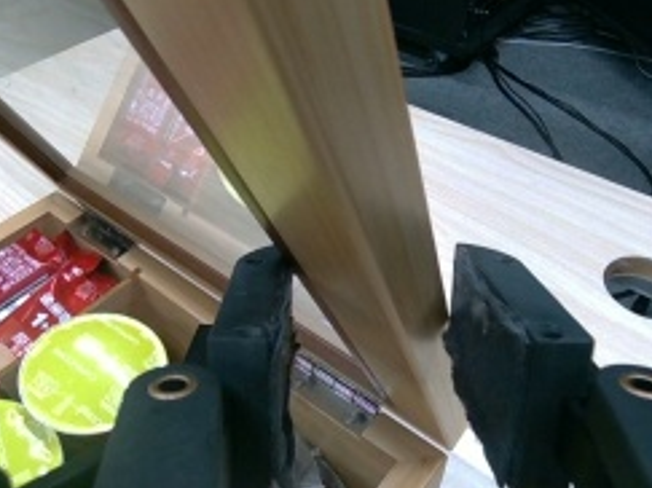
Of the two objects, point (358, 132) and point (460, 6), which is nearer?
point (358, 132)

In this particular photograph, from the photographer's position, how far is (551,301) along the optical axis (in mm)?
82

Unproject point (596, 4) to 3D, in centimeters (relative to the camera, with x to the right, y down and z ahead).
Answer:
(81.3, -72.0, 175.5)

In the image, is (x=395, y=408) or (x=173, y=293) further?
(x=173, y=293)

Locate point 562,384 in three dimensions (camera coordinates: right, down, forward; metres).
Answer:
(0.030, 0.018, 0.073)

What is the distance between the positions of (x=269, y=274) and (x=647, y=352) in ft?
0.940

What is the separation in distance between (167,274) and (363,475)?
115 mm

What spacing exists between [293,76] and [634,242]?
0.372m

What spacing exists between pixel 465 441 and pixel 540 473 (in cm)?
20.9

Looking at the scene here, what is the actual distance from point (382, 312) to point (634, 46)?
6.892ft

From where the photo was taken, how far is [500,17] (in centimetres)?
179.8

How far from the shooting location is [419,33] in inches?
68.62

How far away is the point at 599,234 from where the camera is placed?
375 mm

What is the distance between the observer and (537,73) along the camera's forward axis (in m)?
1.778

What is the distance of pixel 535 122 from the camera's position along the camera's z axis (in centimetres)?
158.5

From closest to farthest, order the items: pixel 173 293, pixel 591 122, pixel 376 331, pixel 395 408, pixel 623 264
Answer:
pixel 376 331
pixel 395 408
pixel 173 293
pixel 623 264
pixel 591 122

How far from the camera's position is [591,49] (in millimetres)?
1880

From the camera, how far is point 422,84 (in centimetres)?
173.8

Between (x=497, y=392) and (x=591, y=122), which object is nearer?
(x=497, y=392)

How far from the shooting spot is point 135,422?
0.204ft

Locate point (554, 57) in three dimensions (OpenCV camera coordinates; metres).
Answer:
(0.720, -0.589, 1.849)

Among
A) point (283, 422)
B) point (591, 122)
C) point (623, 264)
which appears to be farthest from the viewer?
point (591, 122)

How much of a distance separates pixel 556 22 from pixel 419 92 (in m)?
0.667
